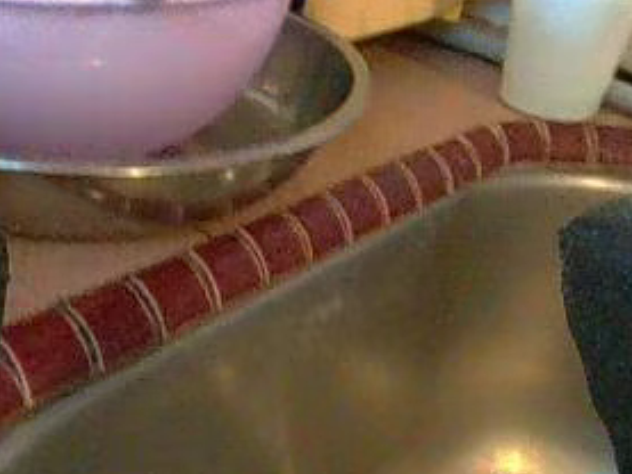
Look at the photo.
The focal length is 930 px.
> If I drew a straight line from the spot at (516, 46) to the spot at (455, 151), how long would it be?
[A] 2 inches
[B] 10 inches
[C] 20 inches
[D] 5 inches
[A]
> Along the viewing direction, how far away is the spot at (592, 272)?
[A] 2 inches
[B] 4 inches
[B]
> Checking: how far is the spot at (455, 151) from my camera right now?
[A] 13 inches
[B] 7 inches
[A]
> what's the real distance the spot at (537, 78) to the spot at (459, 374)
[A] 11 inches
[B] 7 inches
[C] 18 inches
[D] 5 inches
[D]
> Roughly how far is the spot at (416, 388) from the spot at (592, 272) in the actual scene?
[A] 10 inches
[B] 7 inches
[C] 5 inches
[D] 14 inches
[A]
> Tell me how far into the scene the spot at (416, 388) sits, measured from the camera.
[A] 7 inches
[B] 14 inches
[B]
